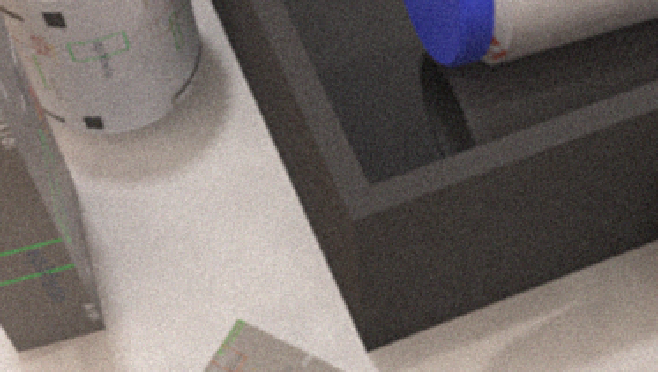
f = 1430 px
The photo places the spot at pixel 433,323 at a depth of 63 centimeters.
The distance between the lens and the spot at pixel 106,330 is 64 centimeters.
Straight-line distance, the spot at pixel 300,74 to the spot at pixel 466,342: 15 centimeters.
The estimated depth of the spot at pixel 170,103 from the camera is 69 centimeters.
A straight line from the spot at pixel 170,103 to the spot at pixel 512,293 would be 19 centimeters long.
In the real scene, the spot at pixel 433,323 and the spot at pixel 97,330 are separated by 15 centimeters, point to point.
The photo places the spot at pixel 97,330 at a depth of 64 centimeters.
